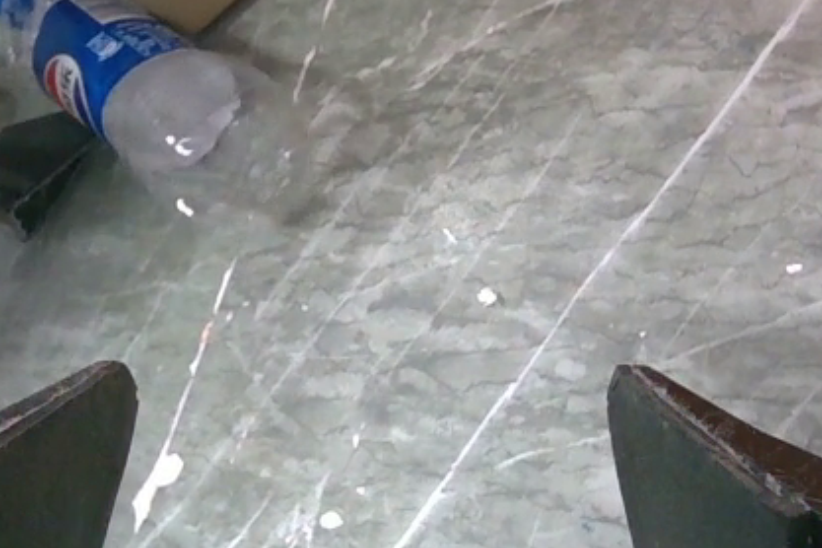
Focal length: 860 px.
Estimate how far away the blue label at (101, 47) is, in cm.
37.1
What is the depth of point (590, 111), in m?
0.30
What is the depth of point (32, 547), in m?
0.11
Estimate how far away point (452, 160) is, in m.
0.32
